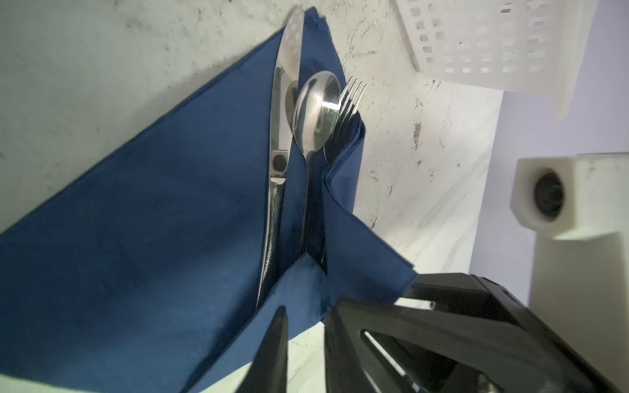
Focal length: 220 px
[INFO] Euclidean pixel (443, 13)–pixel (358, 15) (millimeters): 58
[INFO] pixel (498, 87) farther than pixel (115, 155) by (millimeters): 88
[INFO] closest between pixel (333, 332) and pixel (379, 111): pixel (333, 332)
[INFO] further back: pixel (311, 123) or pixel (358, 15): pixel (358, 15)
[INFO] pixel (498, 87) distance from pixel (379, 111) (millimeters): 90
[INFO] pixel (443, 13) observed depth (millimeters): 155
